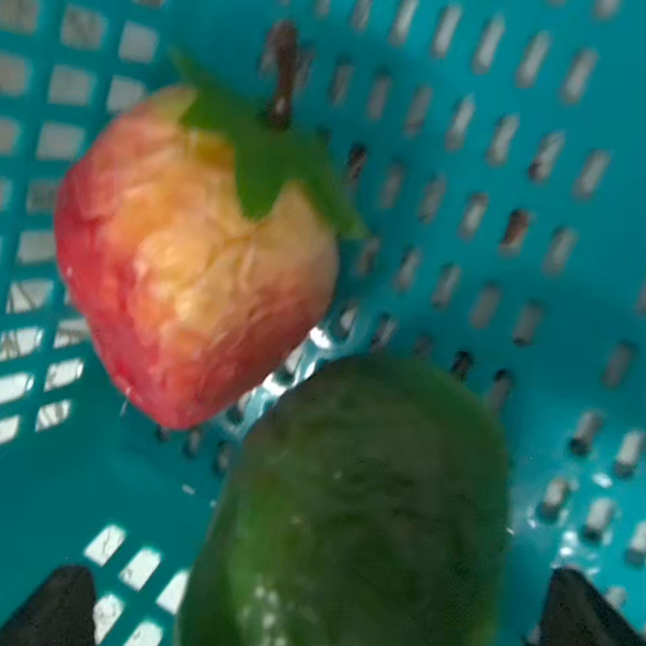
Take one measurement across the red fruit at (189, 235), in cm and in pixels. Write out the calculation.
Real size: about 4.8 cm
Endpoints: (95, 141), (298, 344)
Size in the image = sqrt((298 - 95)^2 + (344 - 141)^2) = 287 px
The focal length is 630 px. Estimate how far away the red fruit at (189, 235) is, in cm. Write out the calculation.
Distance from the camera = focal length * real size / size in the image = 630 * 4.8 / 287 = 10.5 cm
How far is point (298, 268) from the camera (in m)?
0.107
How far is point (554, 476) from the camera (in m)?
0.130
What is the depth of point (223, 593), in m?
0.096
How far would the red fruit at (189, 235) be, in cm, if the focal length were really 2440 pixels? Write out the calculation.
Distance from the camera = focal length * real size / size in the image = 2440 * 4.8 / 287 = 40.8 cm
